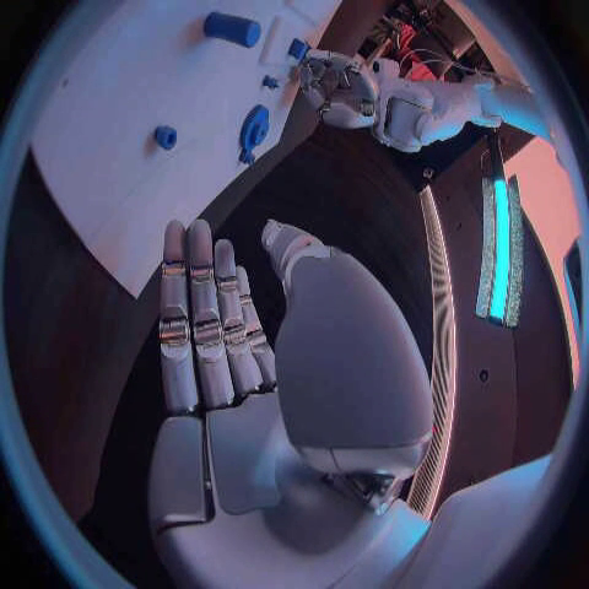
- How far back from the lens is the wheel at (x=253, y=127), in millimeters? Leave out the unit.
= 189
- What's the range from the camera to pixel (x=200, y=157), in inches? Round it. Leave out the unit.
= 6
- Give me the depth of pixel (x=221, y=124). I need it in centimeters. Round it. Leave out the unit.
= 14
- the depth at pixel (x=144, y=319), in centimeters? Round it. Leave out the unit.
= 20
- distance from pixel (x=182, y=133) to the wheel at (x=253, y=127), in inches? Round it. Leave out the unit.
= 5
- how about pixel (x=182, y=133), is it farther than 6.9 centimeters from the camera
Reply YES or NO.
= YES
